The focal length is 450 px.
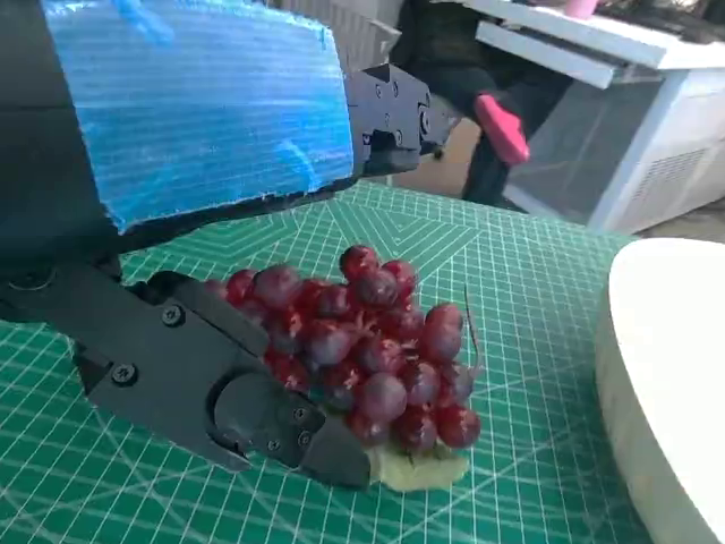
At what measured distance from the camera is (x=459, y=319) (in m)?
0.19

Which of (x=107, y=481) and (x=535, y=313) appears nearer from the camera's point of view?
(x=107, y=481)

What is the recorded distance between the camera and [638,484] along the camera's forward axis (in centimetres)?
16.6

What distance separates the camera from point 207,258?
10.50 inches

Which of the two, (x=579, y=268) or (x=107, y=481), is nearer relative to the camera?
(x=107, y=481)

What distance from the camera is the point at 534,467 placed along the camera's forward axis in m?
0.19

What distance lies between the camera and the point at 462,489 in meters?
0.18

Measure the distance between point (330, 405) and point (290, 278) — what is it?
0.172ft

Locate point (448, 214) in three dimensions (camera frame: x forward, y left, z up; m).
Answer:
(0.347, -0.068, 0.047)

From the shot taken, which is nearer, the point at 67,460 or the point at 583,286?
the point at 67,460

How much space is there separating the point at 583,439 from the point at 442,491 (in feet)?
0.26

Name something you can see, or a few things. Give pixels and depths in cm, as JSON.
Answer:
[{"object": "grapes", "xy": [375, 353], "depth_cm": 17.1}]

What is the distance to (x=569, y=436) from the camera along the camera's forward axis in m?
0.21

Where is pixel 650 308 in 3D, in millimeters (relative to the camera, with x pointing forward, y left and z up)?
(259, -170, -20)

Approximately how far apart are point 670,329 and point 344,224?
214 mm

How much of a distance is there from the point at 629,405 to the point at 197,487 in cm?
17.1

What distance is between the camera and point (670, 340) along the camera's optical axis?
0.857 feet

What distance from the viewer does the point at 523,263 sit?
0.31m
